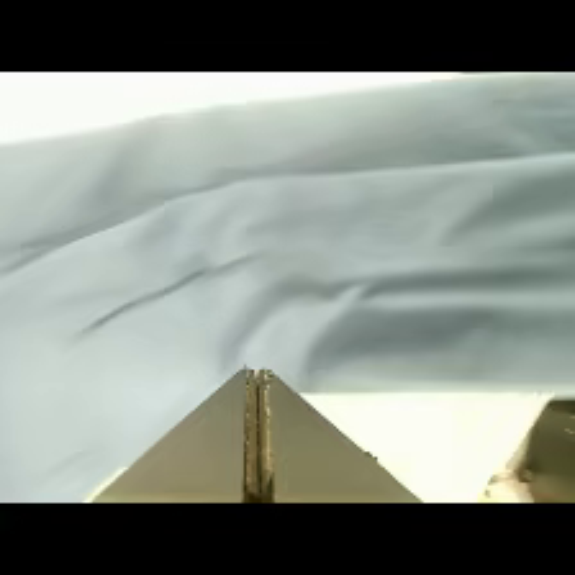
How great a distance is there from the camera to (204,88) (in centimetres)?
31.1

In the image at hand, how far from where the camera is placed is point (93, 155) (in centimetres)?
28.4

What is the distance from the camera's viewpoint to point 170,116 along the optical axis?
0.303 m

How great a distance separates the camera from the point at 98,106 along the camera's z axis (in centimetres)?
28.1

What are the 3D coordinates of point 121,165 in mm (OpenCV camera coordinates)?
(-69, -63, 293)

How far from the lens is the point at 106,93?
282 mm

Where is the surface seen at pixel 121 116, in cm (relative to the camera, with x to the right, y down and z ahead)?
(-6.8, -8.5, 28.8)

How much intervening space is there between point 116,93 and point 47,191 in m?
0.056

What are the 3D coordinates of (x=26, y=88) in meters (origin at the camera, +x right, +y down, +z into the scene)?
(-0.102, -0.089, 0.261)

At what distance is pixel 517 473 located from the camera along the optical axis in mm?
518

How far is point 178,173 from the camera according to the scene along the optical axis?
0.309m

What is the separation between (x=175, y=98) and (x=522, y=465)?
0.412 meters

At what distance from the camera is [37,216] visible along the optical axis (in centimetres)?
27.6

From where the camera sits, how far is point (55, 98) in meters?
0.269
